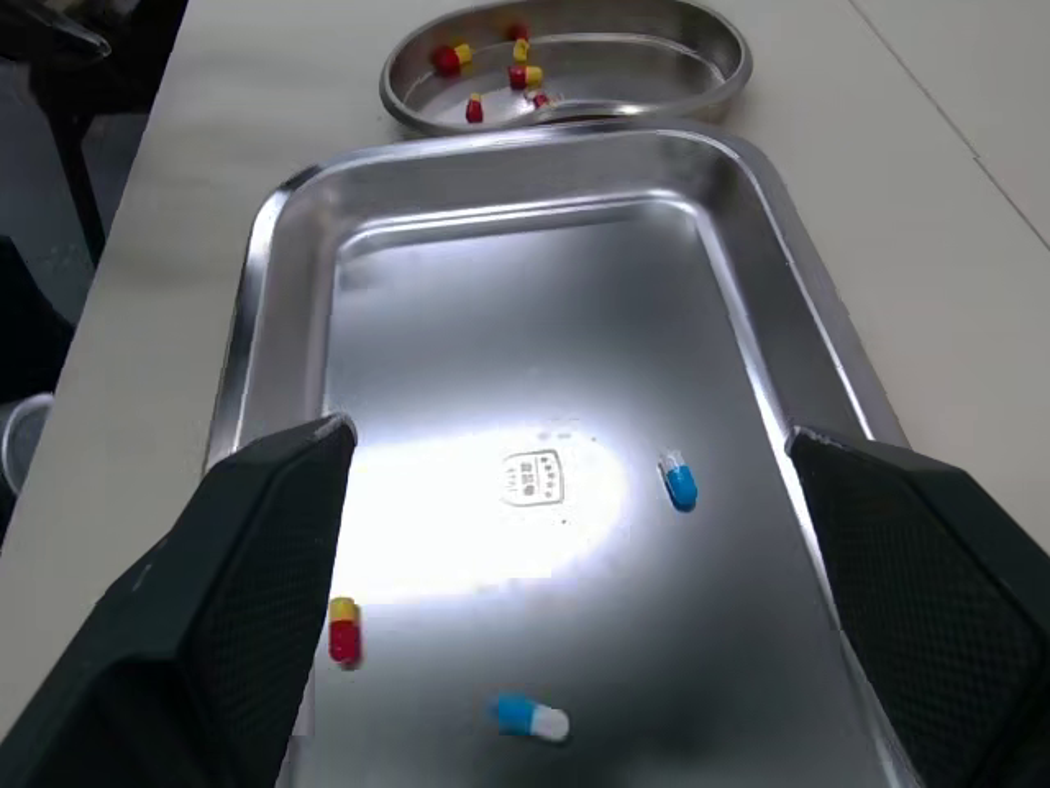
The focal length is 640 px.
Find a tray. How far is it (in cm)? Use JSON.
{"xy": [617, 58], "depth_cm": 35.1}
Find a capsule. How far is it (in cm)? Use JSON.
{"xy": [680, 480], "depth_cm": 20.8}
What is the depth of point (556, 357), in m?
0.24
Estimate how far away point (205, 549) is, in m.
0.06
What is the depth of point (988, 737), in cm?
6.2
